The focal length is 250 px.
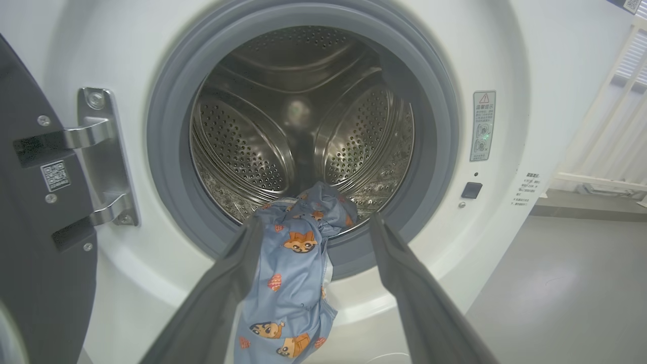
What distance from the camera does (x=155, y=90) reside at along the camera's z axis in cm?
20.9

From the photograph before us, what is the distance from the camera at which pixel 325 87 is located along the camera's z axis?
0.560 m

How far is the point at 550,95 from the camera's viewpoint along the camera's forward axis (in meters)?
0.247

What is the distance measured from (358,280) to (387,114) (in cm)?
41.9

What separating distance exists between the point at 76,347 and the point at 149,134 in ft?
0.689

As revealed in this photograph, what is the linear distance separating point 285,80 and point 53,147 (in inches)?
17.55

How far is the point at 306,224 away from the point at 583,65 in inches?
14.92

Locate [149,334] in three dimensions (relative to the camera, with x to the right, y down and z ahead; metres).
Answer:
(-0.240, 0.192, 0.325)

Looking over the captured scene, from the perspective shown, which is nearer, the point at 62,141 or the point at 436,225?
the point at 62,141

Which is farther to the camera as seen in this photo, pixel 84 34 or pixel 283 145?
pixel 283 145

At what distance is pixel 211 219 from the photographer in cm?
30.4

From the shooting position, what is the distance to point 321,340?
0.335 meters

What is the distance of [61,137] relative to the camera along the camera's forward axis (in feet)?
0.575

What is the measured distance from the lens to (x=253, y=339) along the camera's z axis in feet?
0.989

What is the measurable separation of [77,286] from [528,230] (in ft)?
5.419

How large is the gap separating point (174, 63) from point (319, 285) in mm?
289

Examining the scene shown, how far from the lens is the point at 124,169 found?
0.763ft

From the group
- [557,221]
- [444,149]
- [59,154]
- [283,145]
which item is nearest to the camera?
[59,154]

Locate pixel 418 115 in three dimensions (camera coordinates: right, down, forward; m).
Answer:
(0.109, -0.093, 0.284)

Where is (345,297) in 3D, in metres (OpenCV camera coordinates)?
(0.032, 0.158, 0.377)

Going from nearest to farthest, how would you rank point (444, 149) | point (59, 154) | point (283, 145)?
point (59, 154)
point (444, 149)
point (283, 145)

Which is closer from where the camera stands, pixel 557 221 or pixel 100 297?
pixel 100 297

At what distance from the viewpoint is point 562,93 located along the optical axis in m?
0.248
